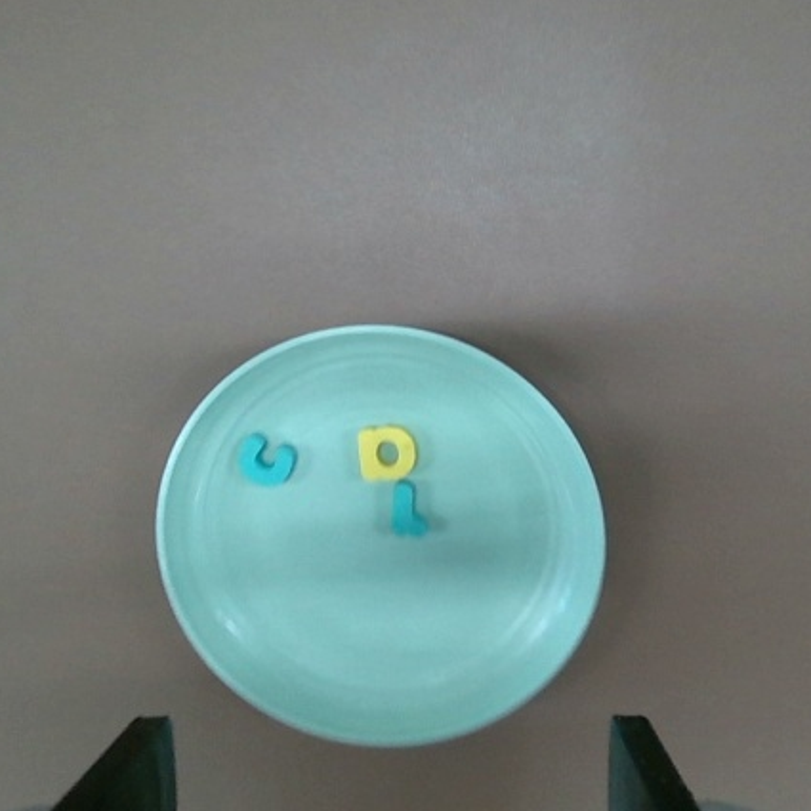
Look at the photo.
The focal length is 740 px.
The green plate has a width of 19.6 centimeters.
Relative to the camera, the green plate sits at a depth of 34.8 centimeters.
